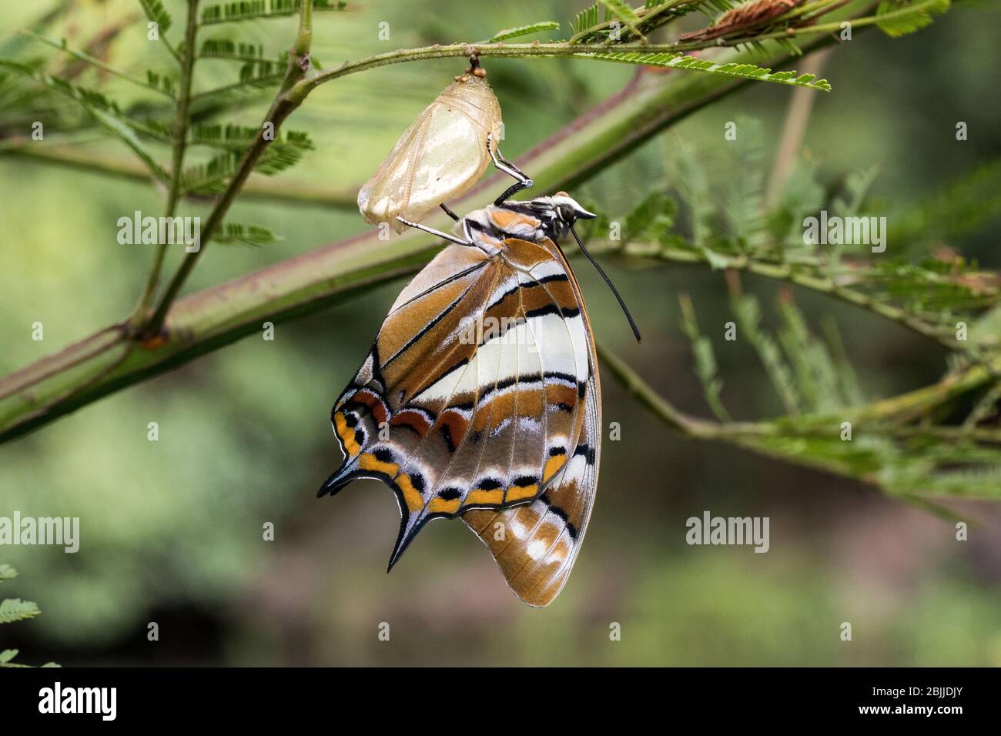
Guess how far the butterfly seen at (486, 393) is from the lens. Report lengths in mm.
roughly 163 mm

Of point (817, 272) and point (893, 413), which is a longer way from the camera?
point (893, 413)

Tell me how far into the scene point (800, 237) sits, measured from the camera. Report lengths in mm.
roughly 179 mm

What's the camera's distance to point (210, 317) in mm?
roughly 155 mm

